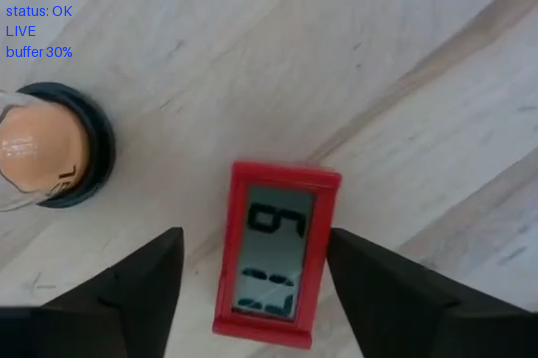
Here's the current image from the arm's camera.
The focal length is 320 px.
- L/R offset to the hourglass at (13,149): 7.0 centimeters to the left
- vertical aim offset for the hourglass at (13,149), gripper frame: 3.3 centimeters up
